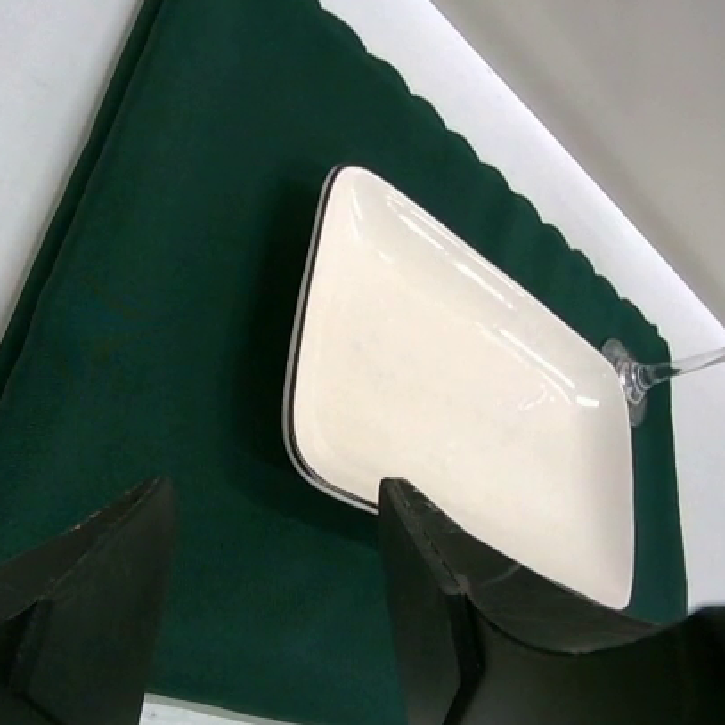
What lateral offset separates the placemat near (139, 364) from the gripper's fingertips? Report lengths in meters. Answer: In the left-right direction, the placemat is displaced from the claw by 0.054 m to the left.
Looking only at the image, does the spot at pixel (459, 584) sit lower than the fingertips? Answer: Yes.
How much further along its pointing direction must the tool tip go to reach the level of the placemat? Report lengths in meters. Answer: The forward offset of the placemat from the gripper's fingertips along the gripper's pointing direction is 0.086 m.
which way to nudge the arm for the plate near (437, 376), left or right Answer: In the photo, the plate is found to the right of the gripper.
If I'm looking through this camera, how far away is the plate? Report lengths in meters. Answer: The plate is at a depth of 0.341 m.
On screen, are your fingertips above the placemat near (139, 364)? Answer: No.
